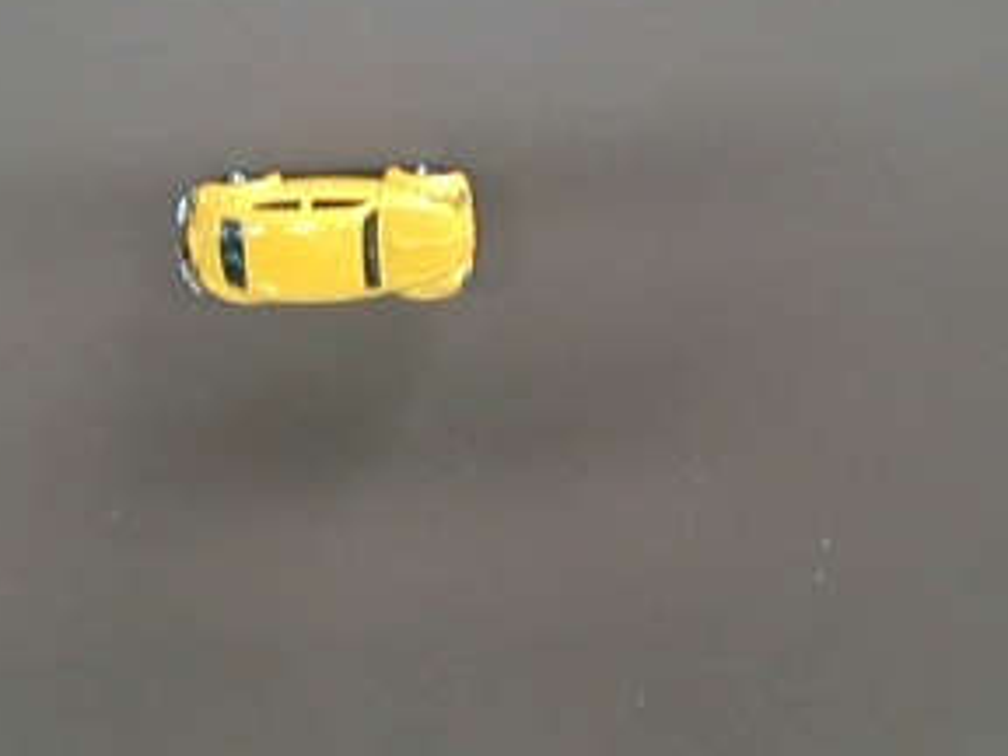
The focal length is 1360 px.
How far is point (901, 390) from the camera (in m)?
0.534
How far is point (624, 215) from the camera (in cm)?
51.3
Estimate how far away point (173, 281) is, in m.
0.523
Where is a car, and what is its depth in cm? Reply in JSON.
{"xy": [327, 232], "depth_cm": 48.2}
